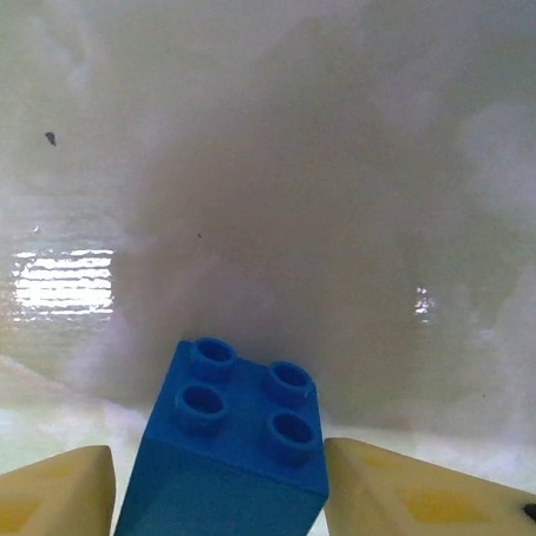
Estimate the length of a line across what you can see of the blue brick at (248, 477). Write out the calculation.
Actual size ~ 3.1 cm
Edges: (141, 446), (324, 499)
Size in pixels = sqrt((324 - 141)**2 + (499 - 446)**2) = 191 px
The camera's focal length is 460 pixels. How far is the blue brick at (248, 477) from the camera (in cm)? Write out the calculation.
Distance from the camera = focal length * actual size / size in pixels = 460 * 3.1 / 191 = 7.5 cm
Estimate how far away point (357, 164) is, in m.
0.08
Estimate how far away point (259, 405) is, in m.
0.09
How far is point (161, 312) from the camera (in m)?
0.10
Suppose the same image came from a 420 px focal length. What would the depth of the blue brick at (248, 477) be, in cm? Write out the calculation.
Distance from the camera = focal length * actual size / size in pixels = 420 * 3.1 / 191 = 6.8 cm
